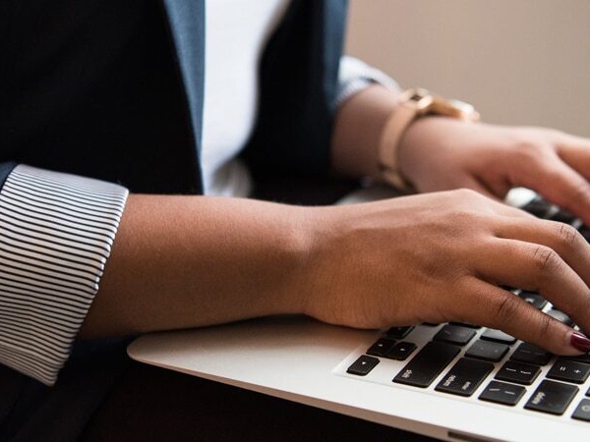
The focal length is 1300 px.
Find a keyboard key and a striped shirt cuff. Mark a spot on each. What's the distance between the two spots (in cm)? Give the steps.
Keyboard key: at (428, 363), depth ≈ 70.2 cm
Striped shirt cuff: at (38, 269), depth ≈ 73.1 cm
Difference in the image plane ≈ 22.0 cm
Depth difference = 73.1 - 70.2 = 2.9 cm
Straight-line distance = sqrt(difference in the image plane^2 + depth difference^2) = sqrt(22.0^2 + 2.9^2) = 22.2 cm
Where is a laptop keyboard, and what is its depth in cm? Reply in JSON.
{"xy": [527, 361], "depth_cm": 69.8}
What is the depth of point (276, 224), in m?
0.762
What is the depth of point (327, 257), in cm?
75.5
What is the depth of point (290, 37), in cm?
108.3
